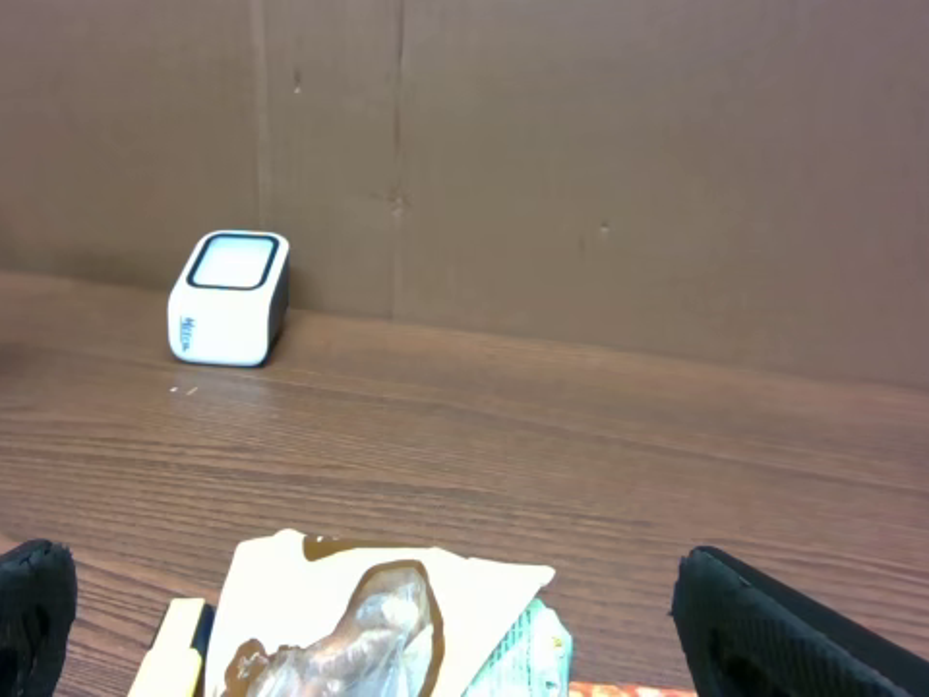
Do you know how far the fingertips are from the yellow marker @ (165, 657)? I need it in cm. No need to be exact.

21 centimeters.

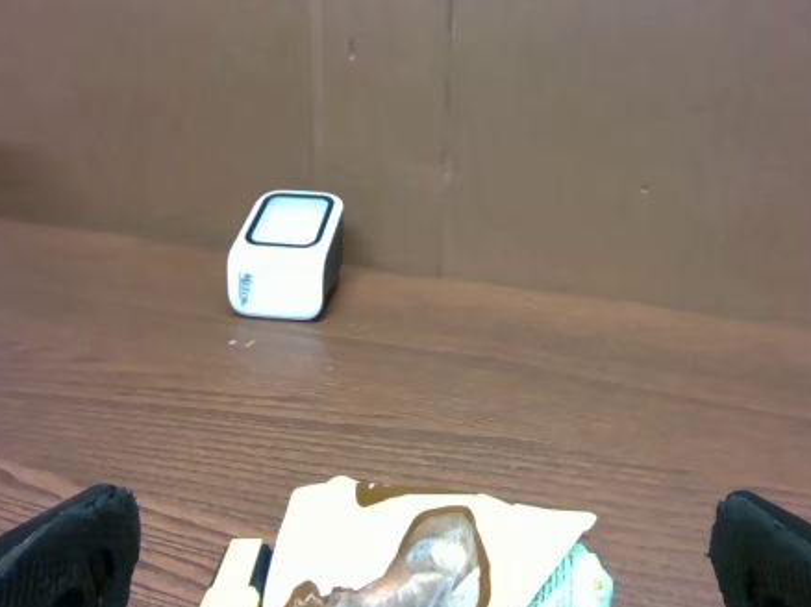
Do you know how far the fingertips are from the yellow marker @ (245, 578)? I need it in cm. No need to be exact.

21 centimeters.

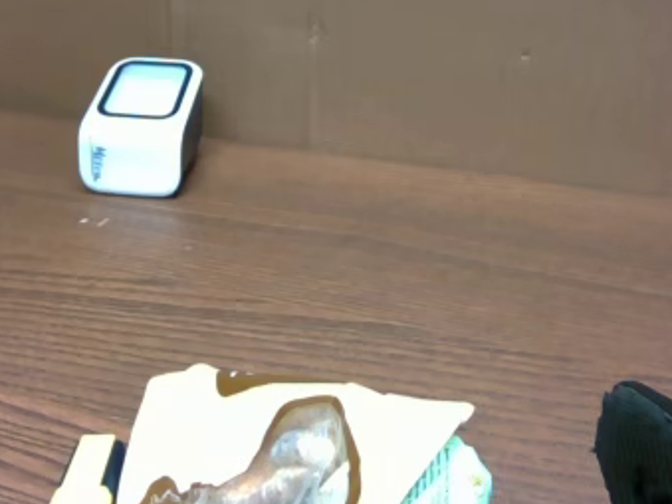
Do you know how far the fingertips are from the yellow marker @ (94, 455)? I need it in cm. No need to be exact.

22 centimeters.

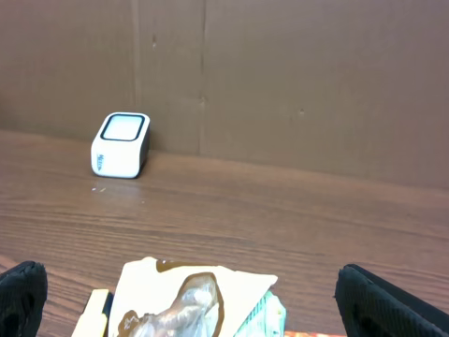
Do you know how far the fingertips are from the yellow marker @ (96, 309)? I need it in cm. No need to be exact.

21 centimeters.

